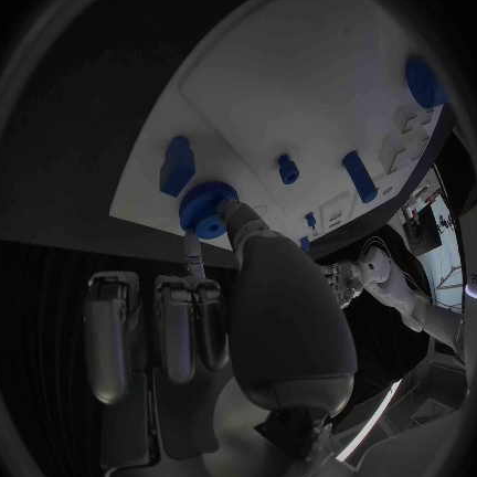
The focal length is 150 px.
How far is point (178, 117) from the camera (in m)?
0.07
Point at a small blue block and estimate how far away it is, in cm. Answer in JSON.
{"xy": [178, 165], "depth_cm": 6.9}
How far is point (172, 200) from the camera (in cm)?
12.8
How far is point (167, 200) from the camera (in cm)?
12.4
